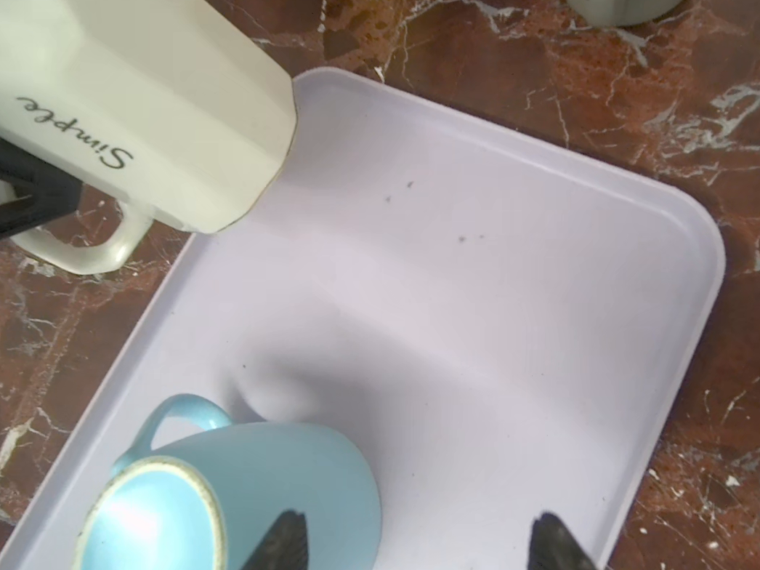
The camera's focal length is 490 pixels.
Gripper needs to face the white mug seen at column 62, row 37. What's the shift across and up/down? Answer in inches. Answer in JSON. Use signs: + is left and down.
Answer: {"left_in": 3.9, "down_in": -3.0}
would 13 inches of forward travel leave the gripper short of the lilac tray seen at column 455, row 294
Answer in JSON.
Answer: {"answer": false}
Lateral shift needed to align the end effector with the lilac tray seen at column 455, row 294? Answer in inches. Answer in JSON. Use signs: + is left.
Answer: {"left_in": -1.0}
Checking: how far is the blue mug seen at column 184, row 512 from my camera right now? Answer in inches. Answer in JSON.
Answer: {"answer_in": 6.1}
